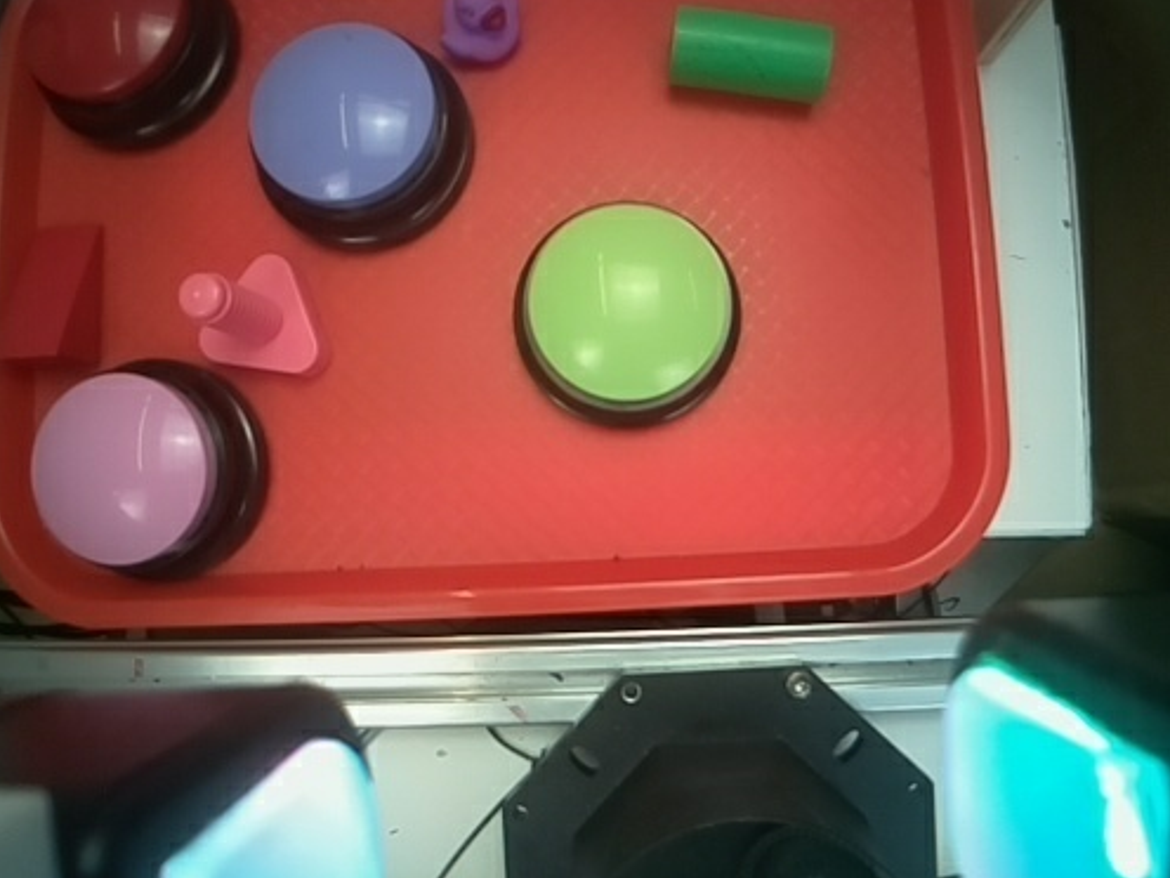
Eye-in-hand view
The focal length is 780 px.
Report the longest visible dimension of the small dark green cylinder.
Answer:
approx. 6.0 centimeters
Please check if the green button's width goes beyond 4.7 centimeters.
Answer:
yes
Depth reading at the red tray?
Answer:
approx. 29.7 centimeters
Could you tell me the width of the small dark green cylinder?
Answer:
approx. 2.8 centimeters
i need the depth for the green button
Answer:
approx. 27.6 centimeters
